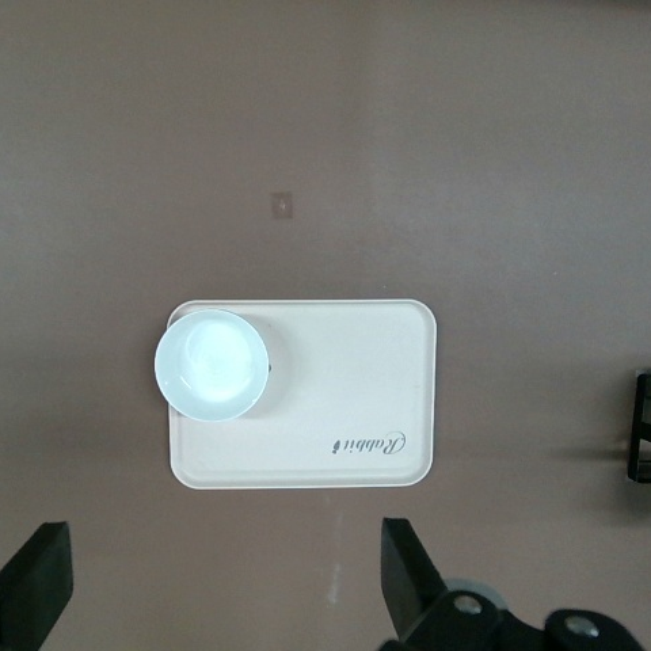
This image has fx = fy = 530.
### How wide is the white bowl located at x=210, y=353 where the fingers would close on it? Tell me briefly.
The true width of the white bowl located at x=210, y=353 is 4.7 inches.

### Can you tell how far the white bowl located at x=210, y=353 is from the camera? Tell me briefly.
The white bowl located at x=210, y=353 appears at a camera distance of 23.1 inches.

